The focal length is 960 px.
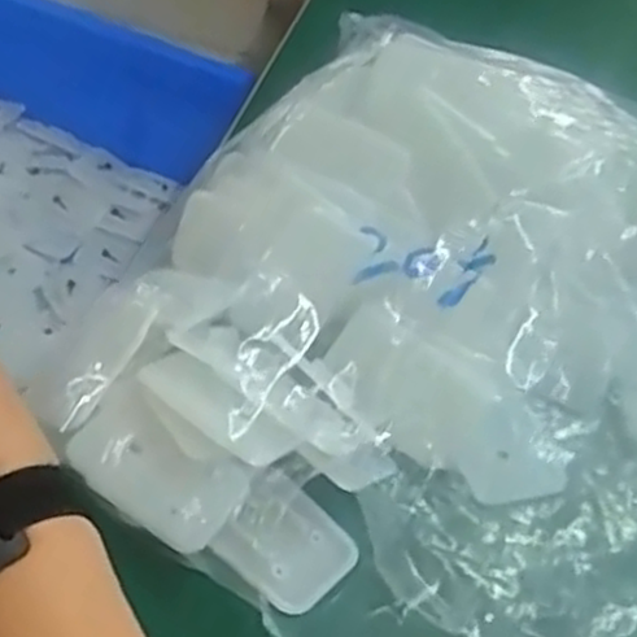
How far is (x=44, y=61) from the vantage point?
2.726 feet

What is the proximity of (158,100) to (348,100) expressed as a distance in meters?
0.385

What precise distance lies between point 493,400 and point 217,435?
0.121m

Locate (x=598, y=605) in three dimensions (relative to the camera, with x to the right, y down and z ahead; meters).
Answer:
(0.105, 0.108, 0.372)

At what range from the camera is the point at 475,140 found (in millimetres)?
453

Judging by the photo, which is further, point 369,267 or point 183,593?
point 369,267

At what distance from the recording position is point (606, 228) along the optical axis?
419mm

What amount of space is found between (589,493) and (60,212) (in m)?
0.537

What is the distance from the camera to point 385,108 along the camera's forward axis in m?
0.461

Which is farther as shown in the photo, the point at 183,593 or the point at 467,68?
the point at 467,68

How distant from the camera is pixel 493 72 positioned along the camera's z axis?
0.471 m

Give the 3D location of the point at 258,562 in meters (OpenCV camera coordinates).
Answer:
(-0.024, 0.095, 0.374)

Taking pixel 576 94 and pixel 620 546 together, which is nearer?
pixel 620 546

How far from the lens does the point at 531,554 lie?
39.0 cm

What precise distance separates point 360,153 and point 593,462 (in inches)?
6.84

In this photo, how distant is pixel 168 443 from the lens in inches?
14.78

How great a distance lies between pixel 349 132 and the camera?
0.456 m

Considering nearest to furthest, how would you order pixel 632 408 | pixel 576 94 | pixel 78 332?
1. pixel 632 408
2. pixel 576 94
3. pixel 78 332

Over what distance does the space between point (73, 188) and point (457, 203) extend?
0.461 m

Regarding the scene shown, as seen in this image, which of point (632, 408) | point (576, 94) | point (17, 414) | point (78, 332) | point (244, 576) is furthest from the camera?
point (78, 332)

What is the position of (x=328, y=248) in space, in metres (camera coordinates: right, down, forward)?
(0.004, -0.031, 0.423)

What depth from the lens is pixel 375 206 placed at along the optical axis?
0.447 metres

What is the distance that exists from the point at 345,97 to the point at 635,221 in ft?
0.477
